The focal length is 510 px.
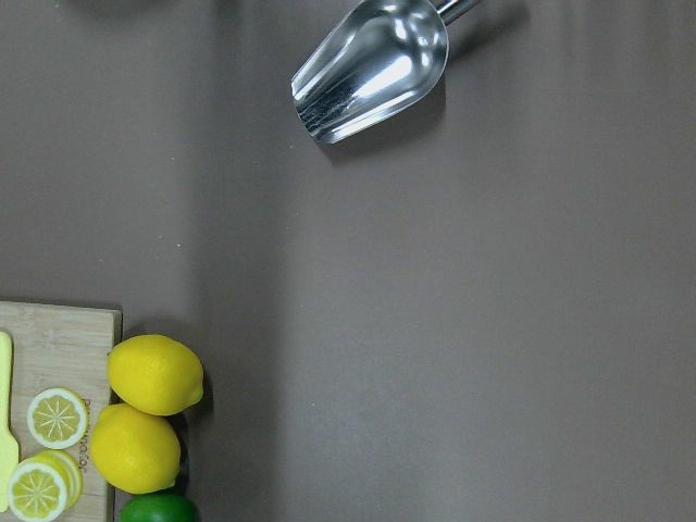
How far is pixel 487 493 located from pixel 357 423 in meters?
0.14

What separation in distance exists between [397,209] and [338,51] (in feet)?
0.48

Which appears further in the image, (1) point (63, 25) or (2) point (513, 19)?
(1) point (63, 25)

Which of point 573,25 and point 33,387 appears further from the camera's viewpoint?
point 33,387

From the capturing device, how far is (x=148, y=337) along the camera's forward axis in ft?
1.50

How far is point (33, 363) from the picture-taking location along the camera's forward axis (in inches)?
19.25

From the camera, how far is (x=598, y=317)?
0.46 metres

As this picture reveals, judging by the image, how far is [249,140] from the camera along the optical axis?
0.48 metres

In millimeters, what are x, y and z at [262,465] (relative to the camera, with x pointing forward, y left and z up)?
(486, 84, -196)

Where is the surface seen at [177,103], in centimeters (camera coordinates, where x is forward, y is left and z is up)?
(48.7, 16.6, 15.2)

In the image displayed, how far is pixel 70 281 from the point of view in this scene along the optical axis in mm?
500

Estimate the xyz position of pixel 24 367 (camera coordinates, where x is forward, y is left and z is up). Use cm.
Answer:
(49.0, 31.7, -10.3)

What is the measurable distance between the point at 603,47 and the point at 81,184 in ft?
1.66

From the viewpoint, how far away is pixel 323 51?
44.8 cm

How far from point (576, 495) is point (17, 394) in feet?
1.76

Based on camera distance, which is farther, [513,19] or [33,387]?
[33,387]

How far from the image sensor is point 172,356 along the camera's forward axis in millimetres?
445

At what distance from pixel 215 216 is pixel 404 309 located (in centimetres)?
20.0

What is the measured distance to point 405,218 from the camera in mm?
470

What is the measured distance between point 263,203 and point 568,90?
29.7cm

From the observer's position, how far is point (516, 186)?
46.1 cm
